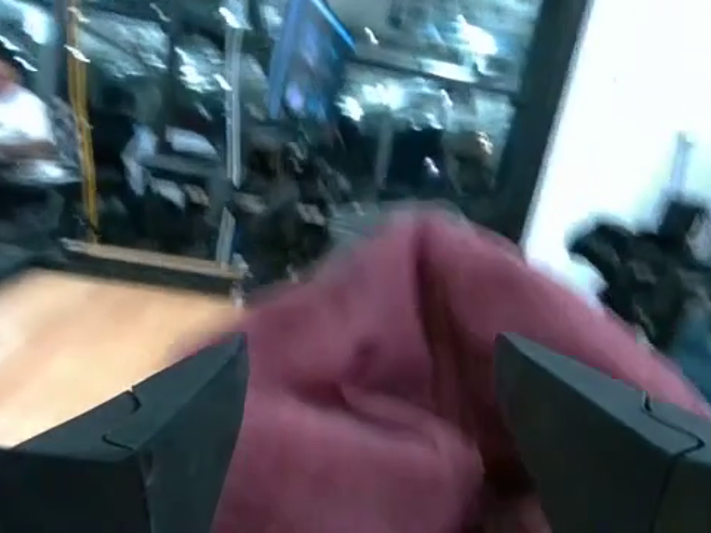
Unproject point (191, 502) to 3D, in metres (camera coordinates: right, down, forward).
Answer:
(-0.025, 0.036, 0.071)

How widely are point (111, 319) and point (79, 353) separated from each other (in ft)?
0.35

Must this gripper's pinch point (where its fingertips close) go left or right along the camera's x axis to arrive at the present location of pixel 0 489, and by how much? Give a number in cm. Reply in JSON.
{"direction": "left", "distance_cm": 3.1}

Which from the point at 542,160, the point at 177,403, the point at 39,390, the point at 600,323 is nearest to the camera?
the point at 177,403

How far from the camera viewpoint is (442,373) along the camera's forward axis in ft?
0.63

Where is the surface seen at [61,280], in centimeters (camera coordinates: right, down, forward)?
(-44.2, 2.1, 69.6)

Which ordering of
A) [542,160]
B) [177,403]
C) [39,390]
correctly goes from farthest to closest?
[542,160] → [39,390] → [177,403]

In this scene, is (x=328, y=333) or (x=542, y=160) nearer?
(x=328, y=333)

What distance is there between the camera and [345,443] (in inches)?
6.82

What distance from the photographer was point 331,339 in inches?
7.41

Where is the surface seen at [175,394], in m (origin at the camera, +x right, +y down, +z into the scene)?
(-0.027, 0.019, 0.070)

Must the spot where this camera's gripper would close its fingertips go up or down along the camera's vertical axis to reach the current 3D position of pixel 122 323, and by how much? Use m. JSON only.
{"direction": "down", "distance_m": 0.053}

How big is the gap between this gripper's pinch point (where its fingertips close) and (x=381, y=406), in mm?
86

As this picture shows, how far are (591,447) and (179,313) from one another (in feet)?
2.17

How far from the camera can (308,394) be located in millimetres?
184

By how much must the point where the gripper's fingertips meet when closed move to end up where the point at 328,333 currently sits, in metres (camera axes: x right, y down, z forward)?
(-0.016, 0.006, 0.079)

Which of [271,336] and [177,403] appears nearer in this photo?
[177,403]

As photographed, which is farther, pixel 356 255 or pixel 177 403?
pixel 356 255

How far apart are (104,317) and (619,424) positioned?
64.5cm

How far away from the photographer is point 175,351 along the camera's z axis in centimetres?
55.7

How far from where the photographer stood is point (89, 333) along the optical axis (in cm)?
55.2

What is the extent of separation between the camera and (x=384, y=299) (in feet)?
0.64

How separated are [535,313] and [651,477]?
0.392ft

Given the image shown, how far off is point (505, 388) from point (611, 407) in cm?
3.1

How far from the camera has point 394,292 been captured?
0.20 meters

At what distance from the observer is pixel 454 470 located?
6.95 inches

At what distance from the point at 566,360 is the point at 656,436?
26mm
